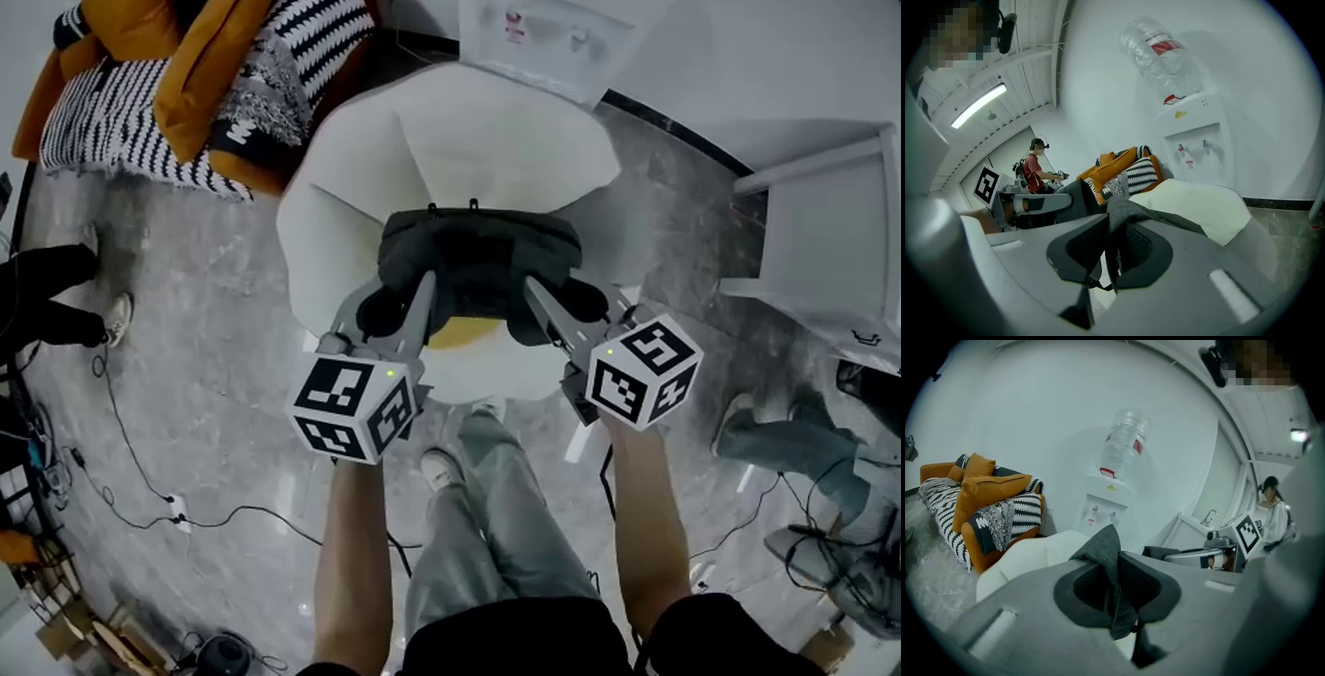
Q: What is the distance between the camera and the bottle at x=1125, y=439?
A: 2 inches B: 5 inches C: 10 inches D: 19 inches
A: D
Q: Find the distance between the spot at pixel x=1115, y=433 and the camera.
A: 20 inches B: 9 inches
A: A
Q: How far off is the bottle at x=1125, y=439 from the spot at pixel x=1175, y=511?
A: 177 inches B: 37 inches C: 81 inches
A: B
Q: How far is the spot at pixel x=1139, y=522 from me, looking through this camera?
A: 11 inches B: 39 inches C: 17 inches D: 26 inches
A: B
